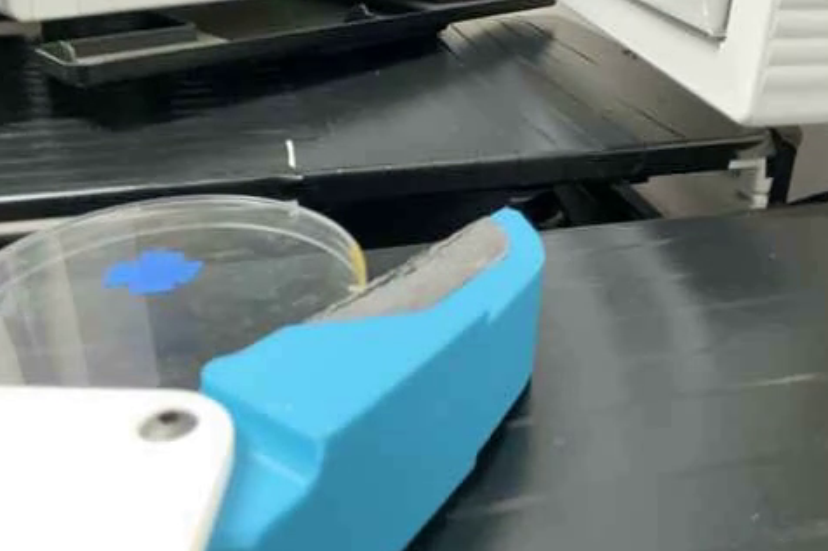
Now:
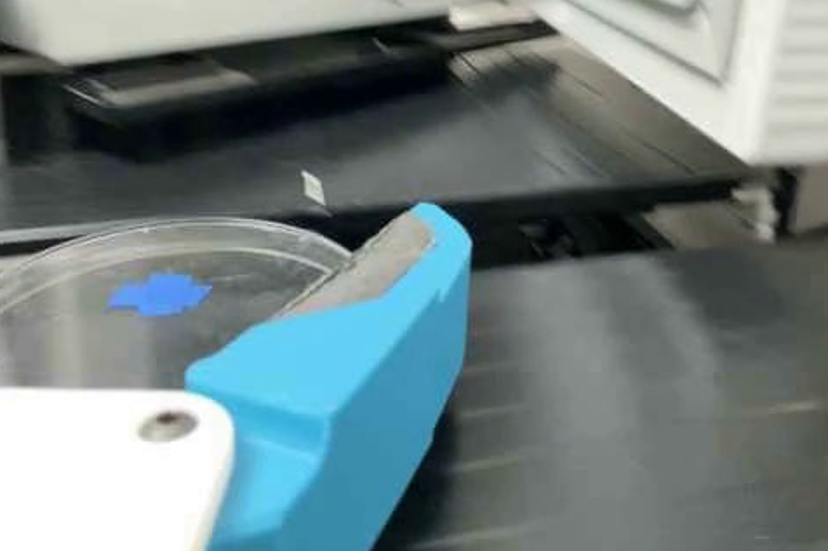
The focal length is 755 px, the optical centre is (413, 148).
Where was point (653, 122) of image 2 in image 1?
[646, 89]
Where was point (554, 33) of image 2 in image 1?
[546, 1]
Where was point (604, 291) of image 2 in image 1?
[594, 262]
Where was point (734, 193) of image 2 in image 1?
[732, 164]
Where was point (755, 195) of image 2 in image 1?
[752, 165]
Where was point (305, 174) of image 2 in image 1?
[289, 143]
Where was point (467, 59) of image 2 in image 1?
[458, 29]
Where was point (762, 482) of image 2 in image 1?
[756, 459]
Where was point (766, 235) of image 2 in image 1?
[761, 205]
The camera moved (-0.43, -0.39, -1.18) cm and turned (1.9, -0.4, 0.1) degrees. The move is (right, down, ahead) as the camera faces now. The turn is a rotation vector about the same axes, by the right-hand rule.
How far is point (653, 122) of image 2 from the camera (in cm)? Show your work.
Match in image 1: (646, 89)
Lens distortion: small
Corrected for the turn = (646, 89) rotated by (-1.9, 0.4, -0.1) degrees = (651, 114)
Disparity in y = 114 - 122 = -8 px, too small to triangulate
Depth ≈ 38.2 cm
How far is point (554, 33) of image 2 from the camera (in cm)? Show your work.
Match in image 1: (546, 1)
Lens distortion: small
Corrected for the turn = (546, 1) rotated by (-1.9, 0.4, -0.1) degrees = (550, 26)
Disparity in y = 26 - 33 = -7 px, too small to triangulate
Depth ≈ 49.9 cm
